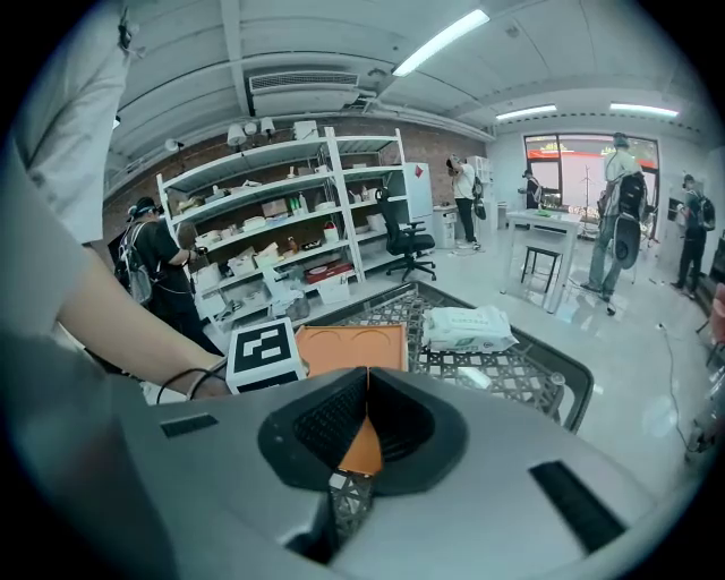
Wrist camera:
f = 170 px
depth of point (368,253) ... 2.8 meters
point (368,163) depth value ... 2.4 meters
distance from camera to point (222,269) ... 1.7 meters
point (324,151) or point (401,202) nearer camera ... Point (324,151)
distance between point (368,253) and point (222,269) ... 2.1 meters
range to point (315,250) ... 2.0 meters
